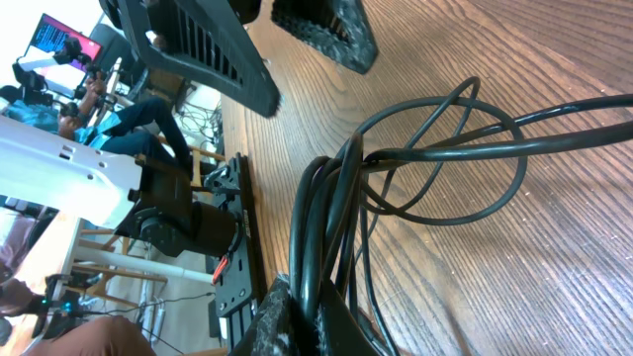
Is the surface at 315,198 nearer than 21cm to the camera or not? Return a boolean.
True
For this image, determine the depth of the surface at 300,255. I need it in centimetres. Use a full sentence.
Seen from the camera, the surface at 300,255 lies at a depth of 8.8cm.
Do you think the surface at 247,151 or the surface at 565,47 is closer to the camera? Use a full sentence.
From the camera's viewpoint, the closer of the surface at 247,151 and the surface at 565,47 is the surface at 565,47.
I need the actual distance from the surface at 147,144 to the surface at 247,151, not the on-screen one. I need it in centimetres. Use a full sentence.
Measured in 3D, the distance from the surface at 147,144 to the surface at 247,151 is 117.3cm.
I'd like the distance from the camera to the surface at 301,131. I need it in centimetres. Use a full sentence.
Seen from the camera, the surface at 301,131 lies at a depth of 46.1cm.
